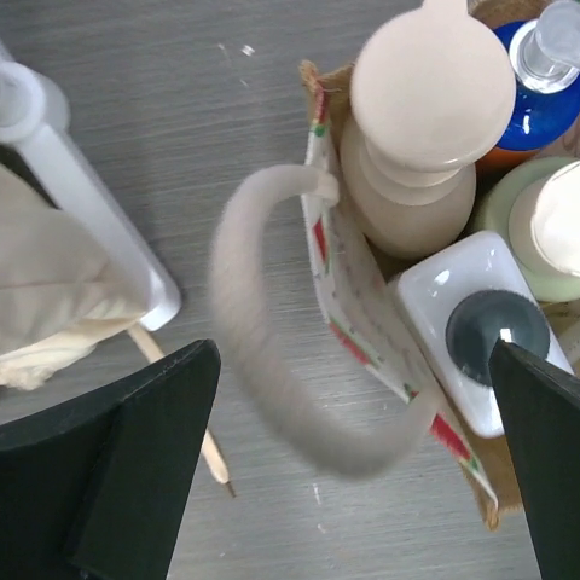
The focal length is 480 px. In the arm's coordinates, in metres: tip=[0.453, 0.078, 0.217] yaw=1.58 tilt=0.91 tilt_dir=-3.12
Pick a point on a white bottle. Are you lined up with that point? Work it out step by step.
White bottle: pixel (431, 85)
Going straight down, the gripper lands at: (357, 342)
Offset right in the picture: about 0.024 m
Offset up in the picture: about 0.077 m
Picture right, in the arm's axes = (cos(yaw), sin(yaw)) = (cos(1.58), sin(1.58)) = (-0.009, 1.000)
Picture up, in the arm's axes = (-sin(yaw), cos(yaw)) = (-1.000, -0.009)
Move = offset right * picture right + offset up * picture up = 0.024 * (-0.009, 1.000) + 0.077 * (-1.000, -0.009) = (-0.077, 0.023) m
Target = tip + move = (0.453, 0.078) + (-0.077, 0.023) = (0.376, 0.101) m
Length of the move = sqrt((-0.077)^2 + 0.023^2) = 0.080 m
Lined up (within 0.02 m)? 0.080 >= 0.02, so no
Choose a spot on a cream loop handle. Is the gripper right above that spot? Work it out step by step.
Cream loop handle: pixel (251, 198)
Going straight down, the gripper lands at: (357, 342)
Offset right in the picture: about -0.024 m
Offset up in the picture: about 0.041 m
Picture right, in the arm's axes = (cos(yaw), sin(yaw)) = (cos(1.58), sin(1.58)) = (-0.009, 1.000)
Picture up, in the arm's axes = (-sin(yaw), cos(yaw)) = (-1.000, -0.009)
Move = offset right * picture right + offset up * picture up = -0.024 * (-0.009, 1.000) + 0.041 * (-1.000, -0.009) = (-0.041, -0.024) m
Target = tip + move = (0.453, 0.078) + (-0.041, -0.024) = (0.412, 0.054) m
Length of the move = sqrt((-0.041)^2 + (-0.024)^2) = 0.048 m
Lined up (within 0.02 m)? 0.048 >= 0.02, so no
